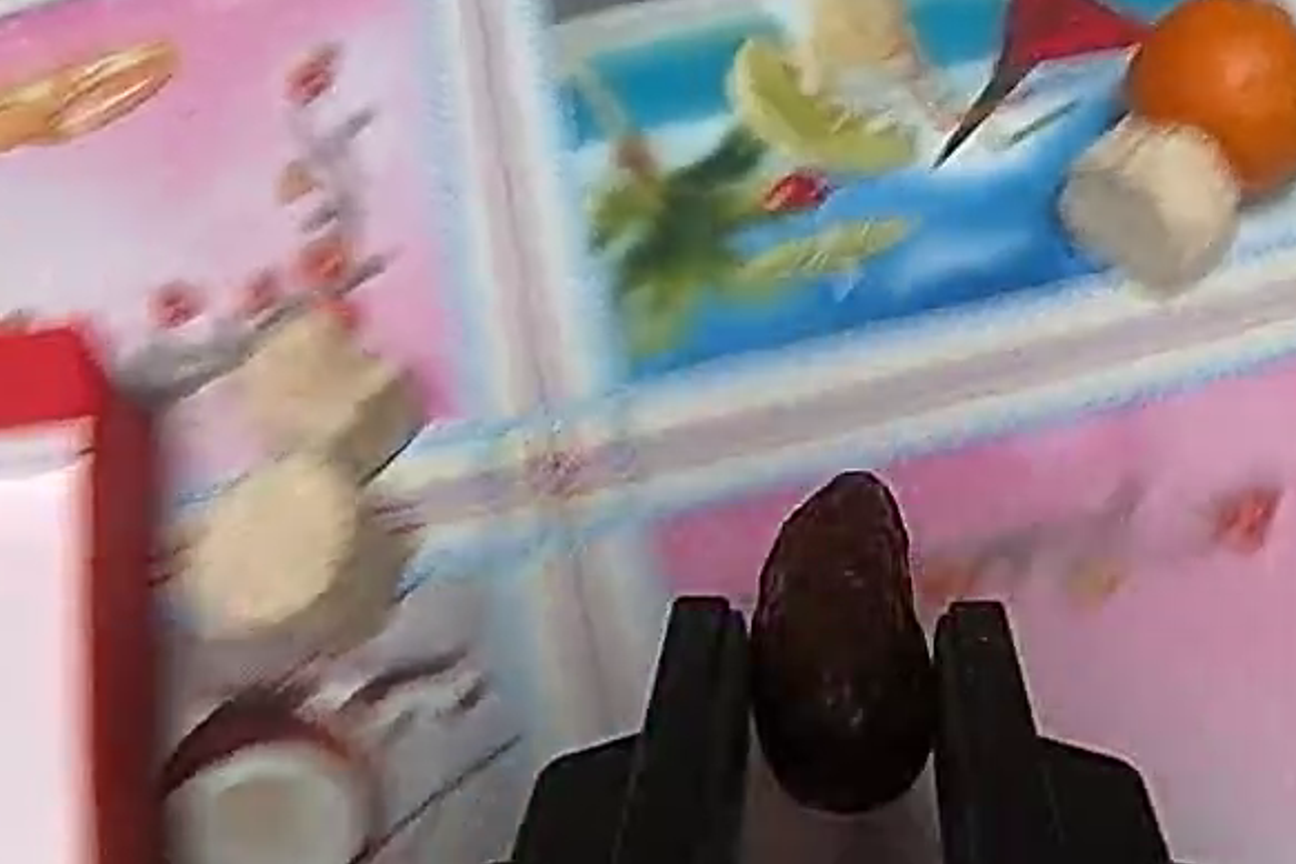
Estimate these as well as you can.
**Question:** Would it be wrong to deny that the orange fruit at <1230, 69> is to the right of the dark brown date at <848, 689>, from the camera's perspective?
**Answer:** Yes.

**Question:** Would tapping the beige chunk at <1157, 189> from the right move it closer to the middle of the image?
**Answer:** Yes.

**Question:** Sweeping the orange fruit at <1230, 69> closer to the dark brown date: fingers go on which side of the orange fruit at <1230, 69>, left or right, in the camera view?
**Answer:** Right.

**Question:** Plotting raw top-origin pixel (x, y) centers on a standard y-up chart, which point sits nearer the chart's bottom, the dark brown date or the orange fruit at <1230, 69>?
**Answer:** The orange fruit.

